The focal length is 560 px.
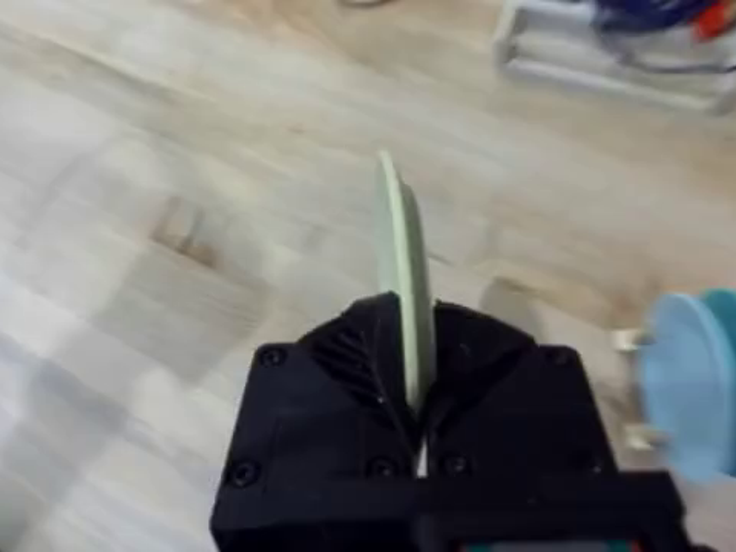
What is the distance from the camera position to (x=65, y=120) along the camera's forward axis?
1.934ft

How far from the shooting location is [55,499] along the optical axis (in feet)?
1.63

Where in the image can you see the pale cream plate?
(405, 262)

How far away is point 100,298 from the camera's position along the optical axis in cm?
53.2

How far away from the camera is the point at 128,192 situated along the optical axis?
550mm

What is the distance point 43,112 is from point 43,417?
307 mm

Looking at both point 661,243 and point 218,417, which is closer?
point 661,243

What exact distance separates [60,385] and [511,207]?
424mm

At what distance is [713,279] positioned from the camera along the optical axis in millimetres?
400

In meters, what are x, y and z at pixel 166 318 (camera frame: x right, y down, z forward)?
(-0.176, 0.037, 0.510)

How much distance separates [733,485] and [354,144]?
15.47 inches

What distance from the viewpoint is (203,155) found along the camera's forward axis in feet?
1.76

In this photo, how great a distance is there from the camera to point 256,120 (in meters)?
0.53

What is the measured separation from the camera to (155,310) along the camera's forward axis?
515 mm

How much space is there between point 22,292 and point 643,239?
556mm

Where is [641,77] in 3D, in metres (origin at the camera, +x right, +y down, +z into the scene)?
(0.217, -0.158, 0.426)

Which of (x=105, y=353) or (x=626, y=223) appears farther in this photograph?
(x=105, y=353)

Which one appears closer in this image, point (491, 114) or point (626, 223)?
point (626, 223)
